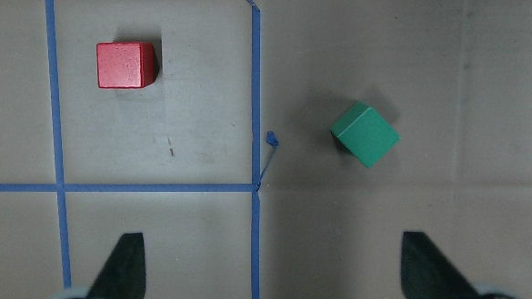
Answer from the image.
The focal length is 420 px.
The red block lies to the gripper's left.
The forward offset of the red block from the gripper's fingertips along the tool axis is 291 millimeters.
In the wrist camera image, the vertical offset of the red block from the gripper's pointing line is 51 millimeters up.
